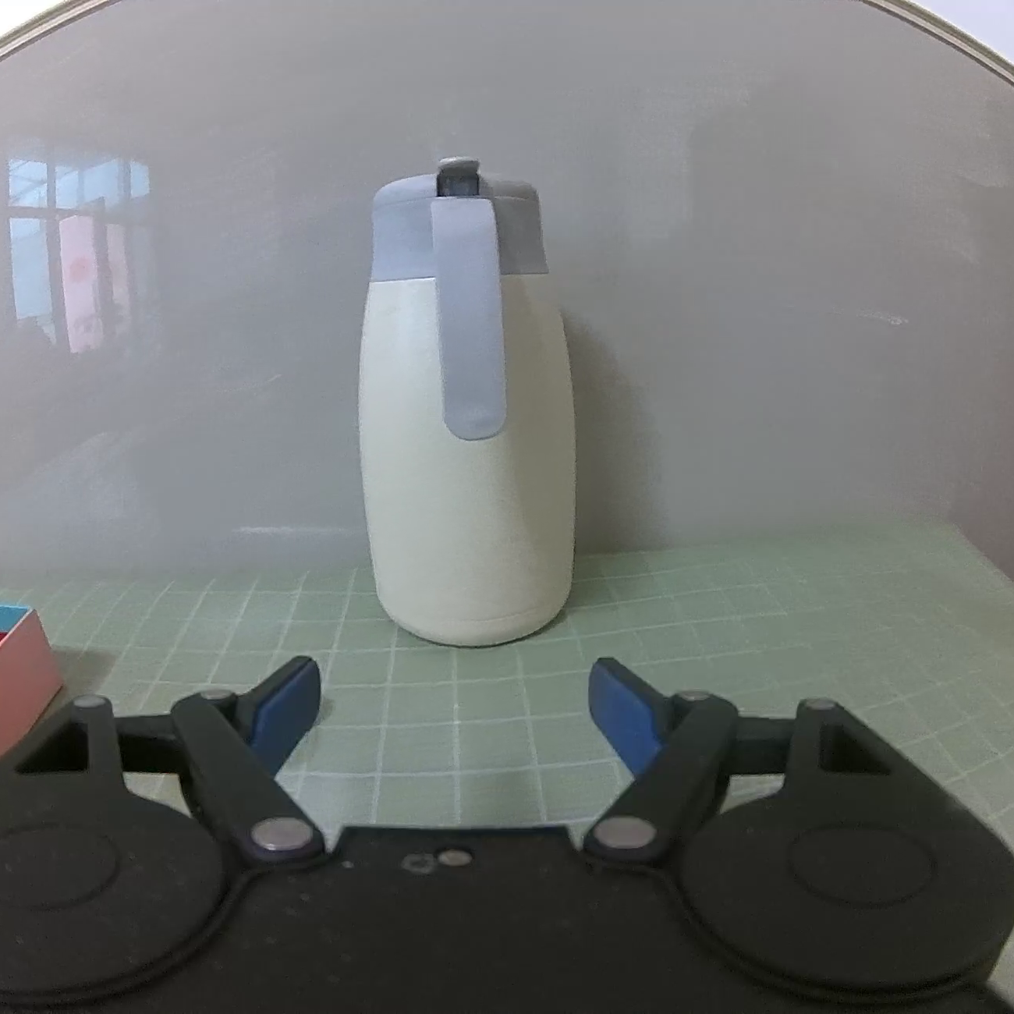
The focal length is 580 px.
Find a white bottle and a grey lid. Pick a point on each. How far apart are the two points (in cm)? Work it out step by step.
White bottle: pixel (467, 392), depth ≈ 23.4 cm
Grey lid: pixel (402, 206), depth ≈ 25.8 cm
Difference across the image ≈ 11.0 cm
Depth difference = 25.8 − 23.4 = 2.4 cm
Total distance = √(difference across the image² + depth difference²) = √(11.0² + 2.4²) = 11.3 cm
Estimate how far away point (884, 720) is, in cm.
24.1
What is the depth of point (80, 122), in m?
0.316
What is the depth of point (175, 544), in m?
0.460
